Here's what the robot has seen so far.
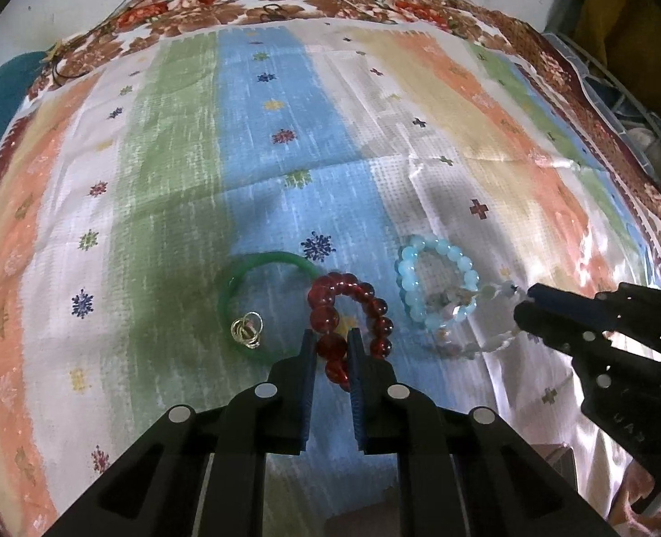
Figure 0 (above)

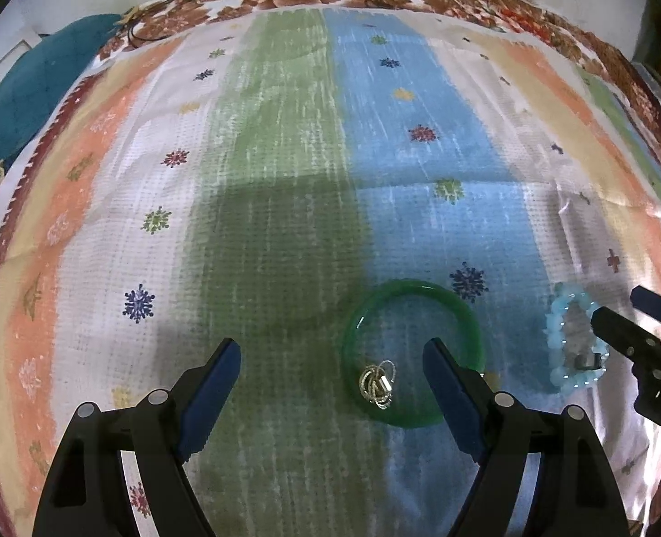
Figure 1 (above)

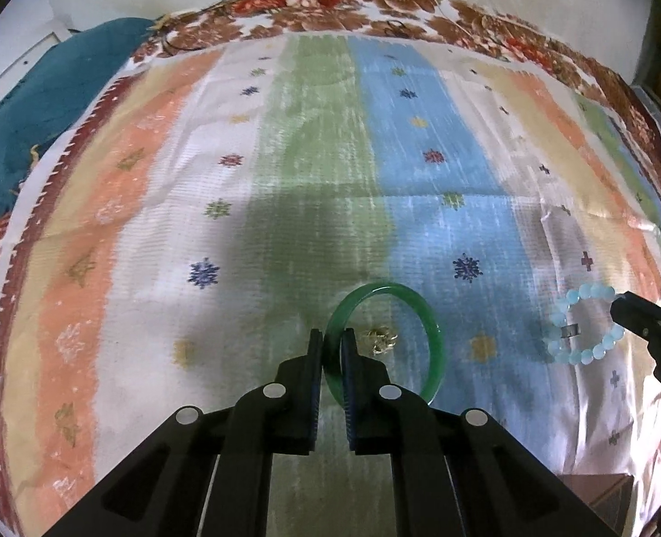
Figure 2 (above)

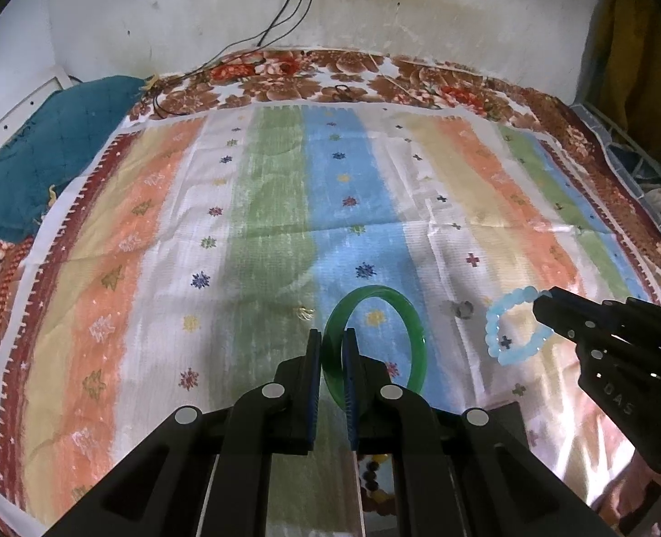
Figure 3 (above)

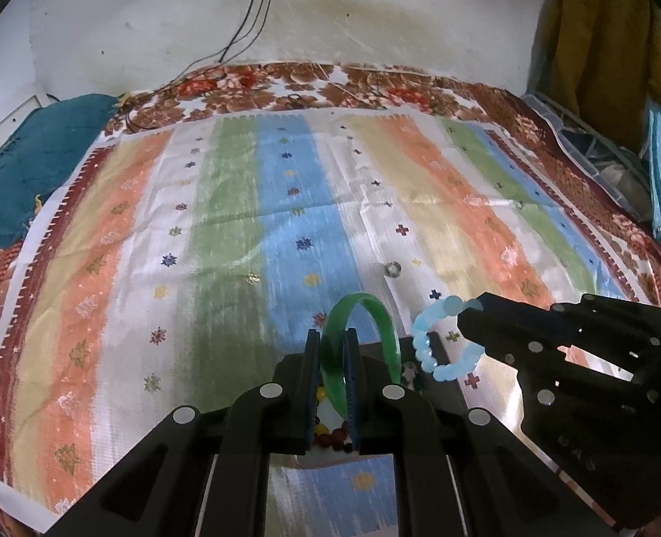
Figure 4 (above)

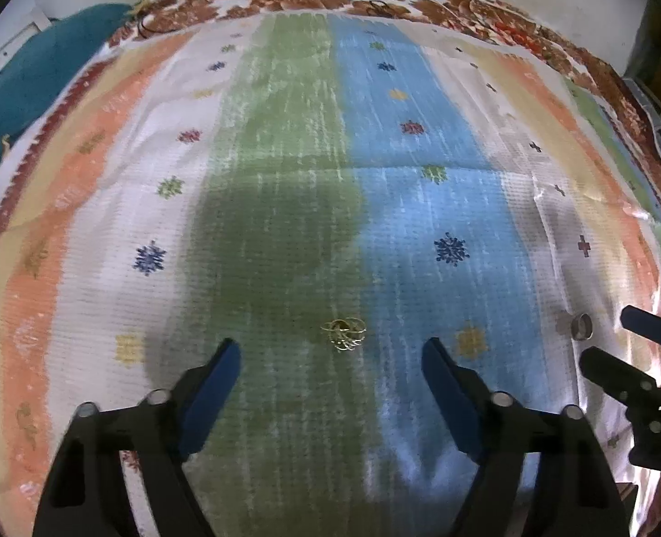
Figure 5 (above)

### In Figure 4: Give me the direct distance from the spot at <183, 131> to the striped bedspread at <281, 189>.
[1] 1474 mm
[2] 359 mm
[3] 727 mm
2

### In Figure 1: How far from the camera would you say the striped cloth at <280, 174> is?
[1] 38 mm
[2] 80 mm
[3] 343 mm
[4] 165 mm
4

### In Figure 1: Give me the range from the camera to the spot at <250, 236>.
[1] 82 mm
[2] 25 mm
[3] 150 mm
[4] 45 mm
3

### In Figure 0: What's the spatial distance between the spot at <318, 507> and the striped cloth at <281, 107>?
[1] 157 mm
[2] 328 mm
2

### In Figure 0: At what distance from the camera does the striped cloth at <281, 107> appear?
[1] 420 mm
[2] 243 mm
2

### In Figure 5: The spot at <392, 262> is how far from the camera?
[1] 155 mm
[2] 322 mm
1

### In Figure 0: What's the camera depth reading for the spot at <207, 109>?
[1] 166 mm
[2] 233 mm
2

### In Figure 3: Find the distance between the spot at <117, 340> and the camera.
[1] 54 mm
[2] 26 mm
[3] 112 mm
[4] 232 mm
4

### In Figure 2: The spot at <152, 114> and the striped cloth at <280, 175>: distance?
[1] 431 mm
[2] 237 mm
2

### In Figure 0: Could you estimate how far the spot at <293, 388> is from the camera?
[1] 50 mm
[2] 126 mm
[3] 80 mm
3

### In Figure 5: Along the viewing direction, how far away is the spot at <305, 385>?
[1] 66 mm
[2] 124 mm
2

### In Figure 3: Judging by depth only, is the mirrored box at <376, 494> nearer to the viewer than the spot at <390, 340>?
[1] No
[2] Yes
2

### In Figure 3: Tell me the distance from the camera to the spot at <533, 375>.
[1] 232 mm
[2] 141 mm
1

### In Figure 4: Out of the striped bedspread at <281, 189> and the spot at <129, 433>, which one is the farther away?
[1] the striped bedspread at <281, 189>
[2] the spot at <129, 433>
1

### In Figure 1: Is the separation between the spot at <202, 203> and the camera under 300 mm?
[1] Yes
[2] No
1

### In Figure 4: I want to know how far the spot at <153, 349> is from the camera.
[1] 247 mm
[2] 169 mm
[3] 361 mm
1

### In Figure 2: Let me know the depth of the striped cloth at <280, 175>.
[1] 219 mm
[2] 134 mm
1

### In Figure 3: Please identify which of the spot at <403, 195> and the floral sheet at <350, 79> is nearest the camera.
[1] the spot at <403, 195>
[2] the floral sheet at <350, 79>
1

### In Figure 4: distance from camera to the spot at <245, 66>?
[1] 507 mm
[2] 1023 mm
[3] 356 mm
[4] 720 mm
4

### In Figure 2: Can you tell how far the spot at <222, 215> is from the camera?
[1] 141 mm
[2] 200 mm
2

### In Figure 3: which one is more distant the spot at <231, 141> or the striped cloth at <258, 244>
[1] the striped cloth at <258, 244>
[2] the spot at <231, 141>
2

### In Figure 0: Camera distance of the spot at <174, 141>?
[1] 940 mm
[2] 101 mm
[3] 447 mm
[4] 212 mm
4

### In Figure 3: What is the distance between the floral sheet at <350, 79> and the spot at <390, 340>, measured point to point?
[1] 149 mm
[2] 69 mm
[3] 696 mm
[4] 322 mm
3

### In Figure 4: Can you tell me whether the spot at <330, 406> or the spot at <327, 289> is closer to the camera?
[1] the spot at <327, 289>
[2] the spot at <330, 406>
2

